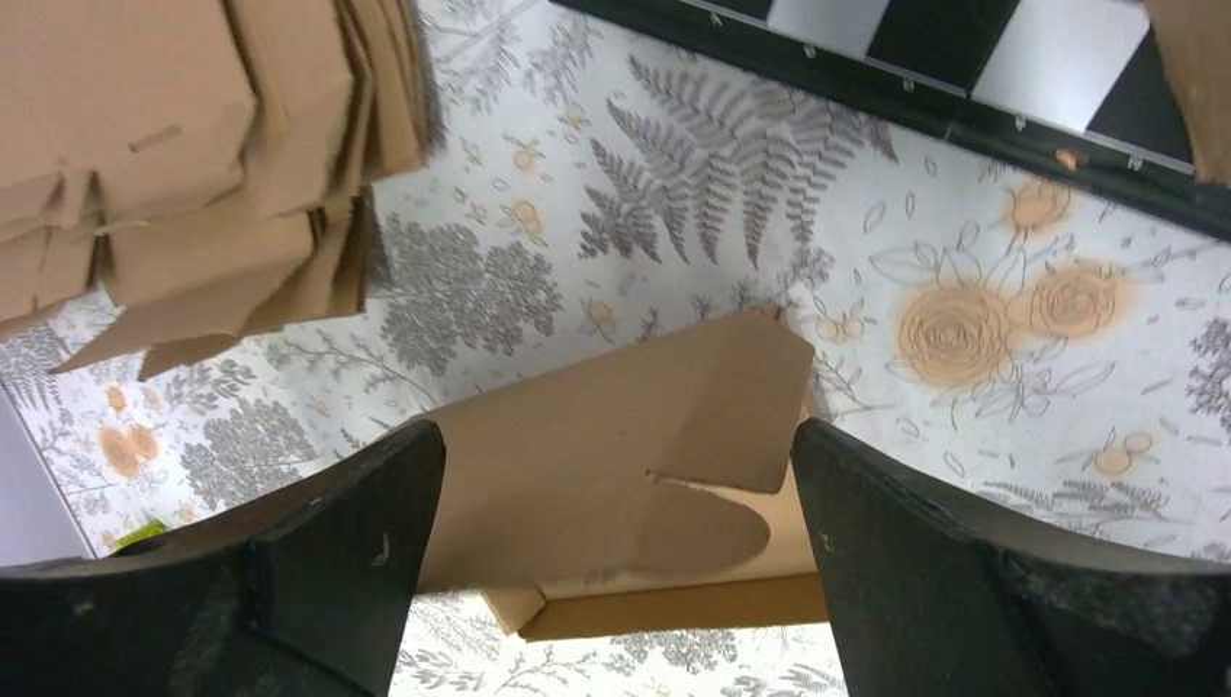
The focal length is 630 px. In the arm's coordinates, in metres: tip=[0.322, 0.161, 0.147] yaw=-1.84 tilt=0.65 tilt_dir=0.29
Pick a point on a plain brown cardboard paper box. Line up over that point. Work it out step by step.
Plain brown cardboard paper box: at (121, 68)
Spot straight below the gripper: (745, 294)
Error right in the picture ≈ -0.341 m
Error up in the picture ≈ 0.104 m
Picture right, in the arm's axes = (cos(yaw), sin(yaw)) = (cos(-1.84), sin(-1.84)) = (-0.266, -0.964)
Picture up, in the arm's axes = (-sin(yaw), cos(yaw)) = (0.964, -0.266)
Move = error right × picture right + error up × picture up = -0.341 × (-0.266, -0.964) + 0.104 × (0.964, -0.266) = (0.191, 0.301) m
New position = tip + move = (0.322, 0.161) + (0.191, 0.301) = (0.513, 0.462) m
Distance to move = √(0.191² + 0.301²) = 0.356 m
Lined up before moving (within 0.02 m)? 0.356 ≥ 0.02, so no
